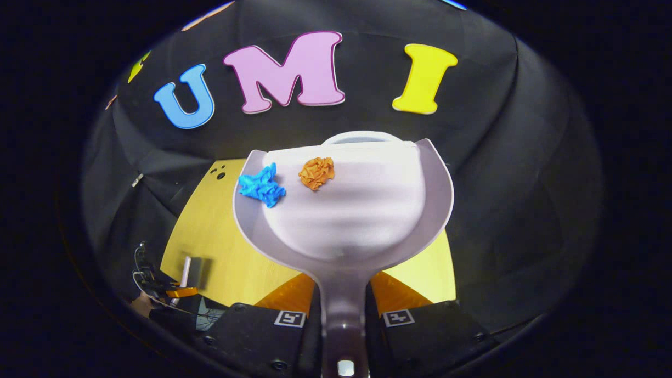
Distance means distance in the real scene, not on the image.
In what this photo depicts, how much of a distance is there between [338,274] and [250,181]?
5.17 inches

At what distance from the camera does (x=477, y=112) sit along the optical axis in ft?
1.319

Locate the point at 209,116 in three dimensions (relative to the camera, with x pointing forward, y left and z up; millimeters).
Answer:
(485, 488, 315)

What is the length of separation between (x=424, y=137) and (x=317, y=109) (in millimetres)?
391

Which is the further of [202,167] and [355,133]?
[202,167]

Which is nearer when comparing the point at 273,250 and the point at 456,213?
the point at 273,250

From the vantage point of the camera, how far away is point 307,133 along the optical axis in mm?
594

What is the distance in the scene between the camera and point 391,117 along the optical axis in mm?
505

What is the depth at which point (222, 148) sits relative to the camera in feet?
2.185

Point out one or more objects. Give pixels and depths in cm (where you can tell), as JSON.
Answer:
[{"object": "orange paper wad", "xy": [317, 173], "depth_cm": 18.3}, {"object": "lilac dustpan", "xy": [351, 219], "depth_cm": 16.3}, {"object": "broom", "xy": [191, 268]}, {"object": "blue paper wad", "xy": [261, 186], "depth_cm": 17.1}]

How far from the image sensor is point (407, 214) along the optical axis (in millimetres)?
153

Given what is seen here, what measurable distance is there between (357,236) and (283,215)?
0.258ft

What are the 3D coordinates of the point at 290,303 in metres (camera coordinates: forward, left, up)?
(0.080, 0.027, -0.076)

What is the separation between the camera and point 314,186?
18.1 cm

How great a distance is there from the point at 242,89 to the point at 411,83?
0.505 meters

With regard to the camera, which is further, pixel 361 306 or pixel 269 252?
pixel 269 252

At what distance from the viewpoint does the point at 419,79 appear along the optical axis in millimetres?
362

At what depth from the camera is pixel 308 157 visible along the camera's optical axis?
0.645 feet
